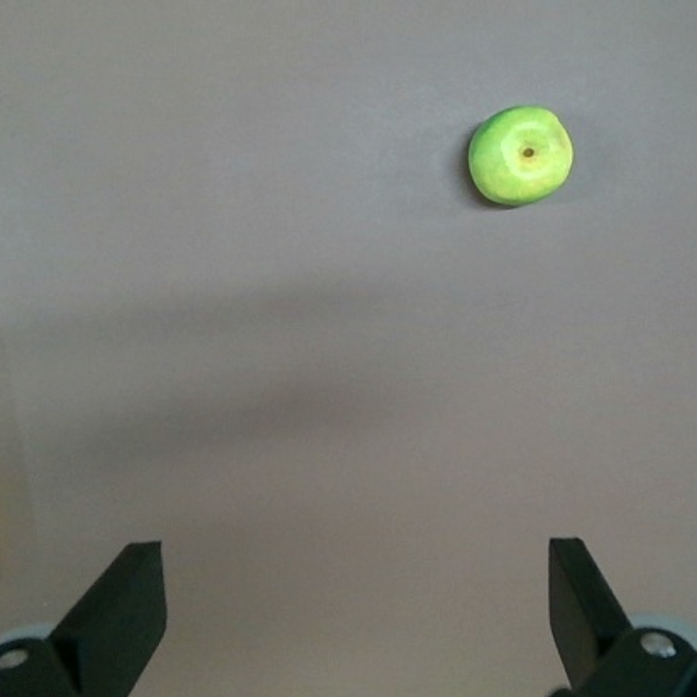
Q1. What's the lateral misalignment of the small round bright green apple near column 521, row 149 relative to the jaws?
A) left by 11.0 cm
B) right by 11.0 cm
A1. B

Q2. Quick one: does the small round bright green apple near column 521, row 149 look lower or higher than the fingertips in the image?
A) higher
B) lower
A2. A

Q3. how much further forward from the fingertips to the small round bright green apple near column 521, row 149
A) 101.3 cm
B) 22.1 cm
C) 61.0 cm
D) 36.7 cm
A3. D

